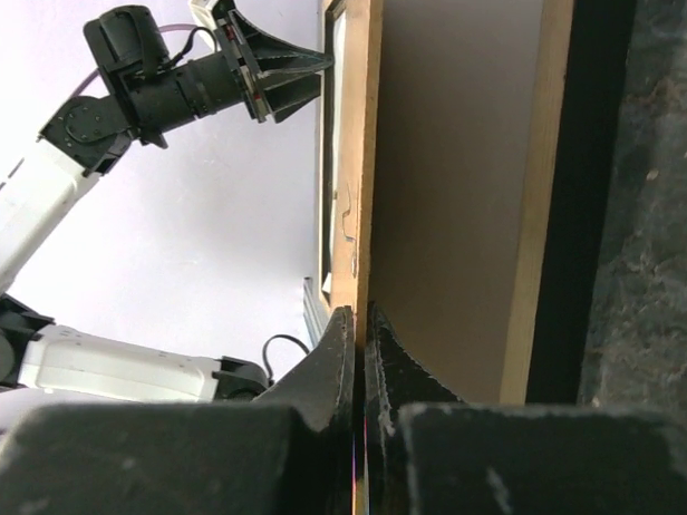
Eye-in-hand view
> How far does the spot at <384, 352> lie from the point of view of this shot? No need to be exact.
101mm
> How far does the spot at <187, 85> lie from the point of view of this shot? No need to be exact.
502mm
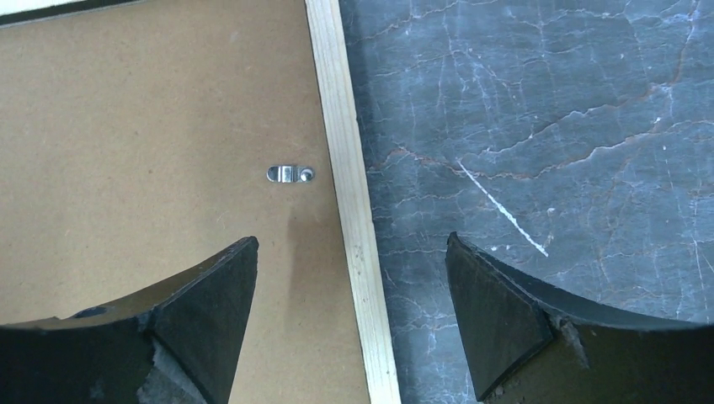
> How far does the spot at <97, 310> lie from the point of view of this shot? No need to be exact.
76mm
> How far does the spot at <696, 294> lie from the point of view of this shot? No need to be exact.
186mm
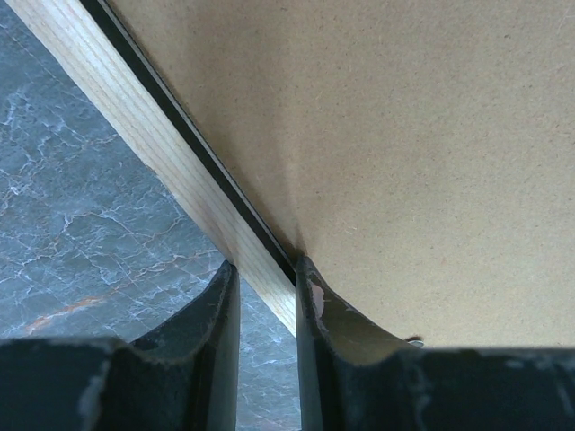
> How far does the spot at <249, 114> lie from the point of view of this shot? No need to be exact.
121mm
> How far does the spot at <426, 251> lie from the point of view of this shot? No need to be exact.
158mm
